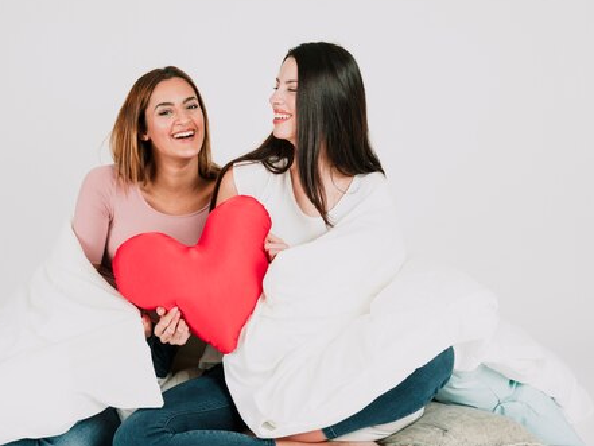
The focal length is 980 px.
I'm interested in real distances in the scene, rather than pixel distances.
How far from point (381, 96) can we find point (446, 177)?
492 millimetres

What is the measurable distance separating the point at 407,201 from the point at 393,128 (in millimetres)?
363

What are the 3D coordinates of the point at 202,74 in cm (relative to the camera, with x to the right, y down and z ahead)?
(-43, -68, 452)

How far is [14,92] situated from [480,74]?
2.19 m

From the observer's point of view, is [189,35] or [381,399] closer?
[381,399]

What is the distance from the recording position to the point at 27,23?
453 cm

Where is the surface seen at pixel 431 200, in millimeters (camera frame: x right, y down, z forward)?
(633, -108, 4616)

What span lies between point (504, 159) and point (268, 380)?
2.52 meters

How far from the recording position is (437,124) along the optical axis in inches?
185

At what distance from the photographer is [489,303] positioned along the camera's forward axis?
8.63 feet

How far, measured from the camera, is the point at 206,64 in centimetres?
454

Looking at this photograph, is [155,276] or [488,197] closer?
[155,276]

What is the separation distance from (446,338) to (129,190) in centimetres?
112

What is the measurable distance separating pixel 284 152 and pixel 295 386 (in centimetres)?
83

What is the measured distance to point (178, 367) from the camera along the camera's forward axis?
121 inches

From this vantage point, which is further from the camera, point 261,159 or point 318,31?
point 318,31

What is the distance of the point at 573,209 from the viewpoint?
15.2 ft

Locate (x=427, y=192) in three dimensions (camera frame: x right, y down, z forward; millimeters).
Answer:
(615, -146, 4620)

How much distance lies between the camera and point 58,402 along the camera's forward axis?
2.56m

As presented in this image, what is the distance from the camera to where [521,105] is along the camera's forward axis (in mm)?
4779

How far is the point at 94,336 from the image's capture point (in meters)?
2.62
